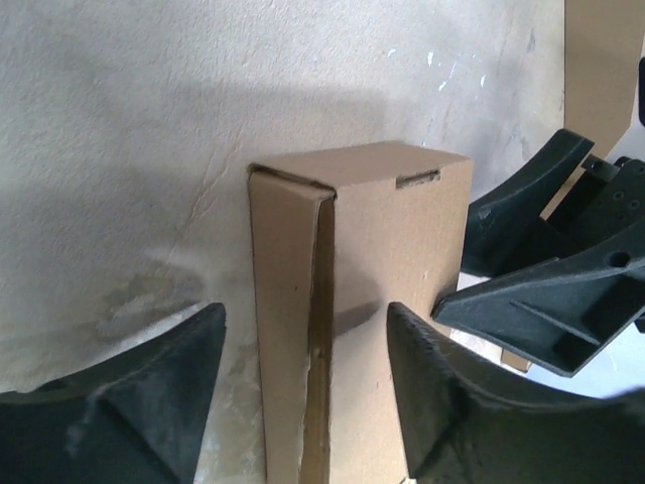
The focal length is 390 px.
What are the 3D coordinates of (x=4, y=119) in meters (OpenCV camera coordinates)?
(-0.083, -0.032, 0.099)

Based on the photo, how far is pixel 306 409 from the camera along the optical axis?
15.8 cm

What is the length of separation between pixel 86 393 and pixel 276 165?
0.104m

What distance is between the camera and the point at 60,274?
11.8cm

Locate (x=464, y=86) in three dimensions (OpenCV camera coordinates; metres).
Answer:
(0.090, -0.105, 0.256)

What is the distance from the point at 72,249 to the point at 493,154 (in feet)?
0.987

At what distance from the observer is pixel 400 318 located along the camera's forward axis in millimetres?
127

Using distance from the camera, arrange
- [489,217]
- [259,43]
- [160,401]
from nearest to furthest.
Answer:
1. [160,401]
2. [259,43]
3. [489,217]

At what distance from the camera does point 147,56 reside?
119mm

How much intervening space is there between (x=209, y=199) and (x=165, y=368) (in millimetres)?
73

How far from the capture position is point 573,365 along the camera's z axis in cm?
19.3

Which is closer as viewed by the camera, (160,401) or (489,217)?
(160,401)

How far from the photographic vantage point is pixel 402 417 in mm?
121

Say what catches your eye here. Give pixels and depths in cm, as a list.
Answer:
- paper box [393, 232]: 14.5 cm

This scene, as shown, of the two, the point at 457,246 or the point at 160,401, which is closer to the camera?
the point at 160,401

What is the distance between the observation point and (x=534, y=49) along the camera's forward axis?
12.66 inches

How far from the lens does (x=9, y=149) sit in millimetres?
101

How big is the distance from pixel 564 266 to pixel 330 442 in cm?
12.7
